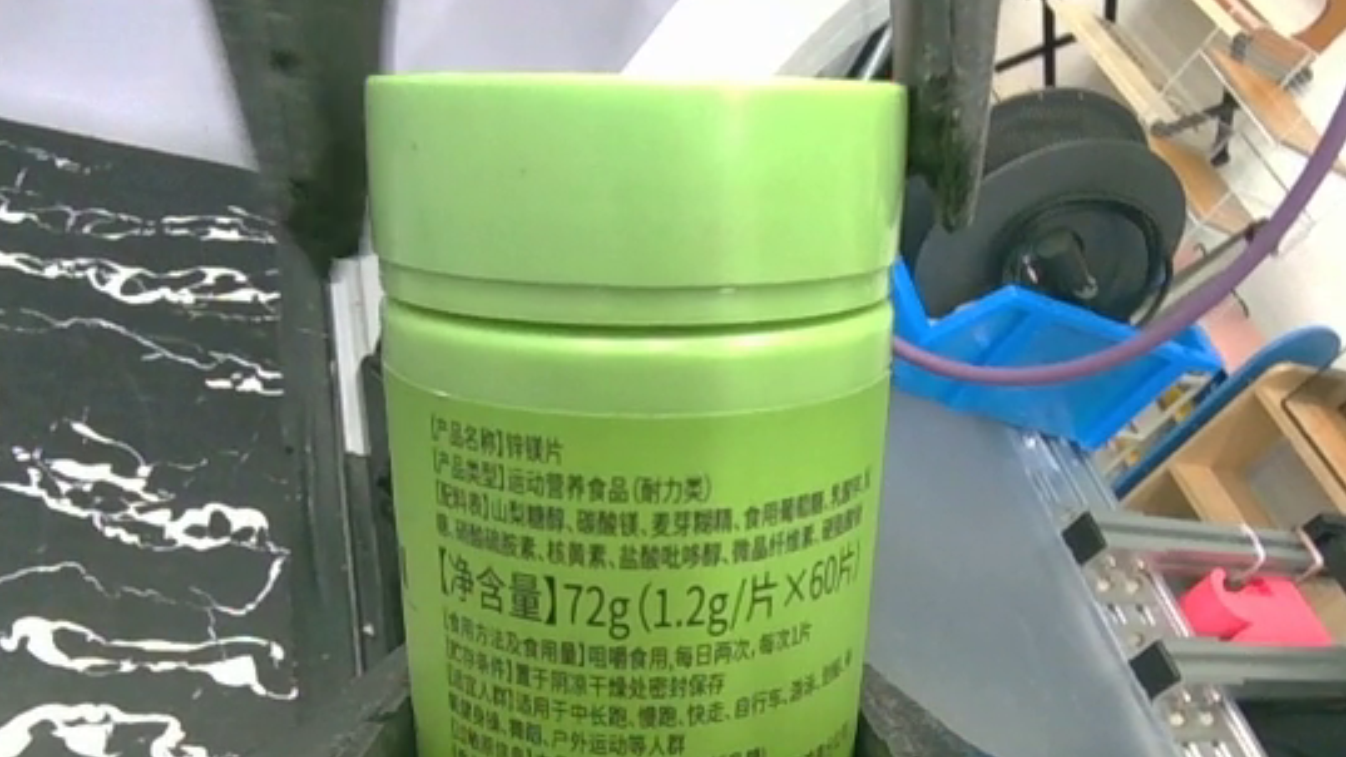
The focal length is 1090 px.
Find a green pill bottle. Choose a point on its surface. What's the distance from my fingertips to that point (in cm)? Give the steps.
Where the fingertips would meet: at (632, 666), depth ≈ 14.9 cm
Green pill bottle: at (635, 231), depth ≈ 7.9 cm
Forward = object depth - fingertip depth = 7.9 - 14.9 = -7.0 cm
Right of the fingertips ≈ 0.1 cm
Down from the fingertips ≈ -4.0 cm
Total distance = sqrt(forward^2 + right^2 + down^2) = sqrt((-7.0)^2 + 0.1^2 + (-4.0)^2) = 8.1 cm
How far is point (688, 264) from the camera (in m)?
0.080
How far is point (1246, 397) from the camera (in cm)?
210.0
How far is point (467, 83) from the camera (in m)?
0.078
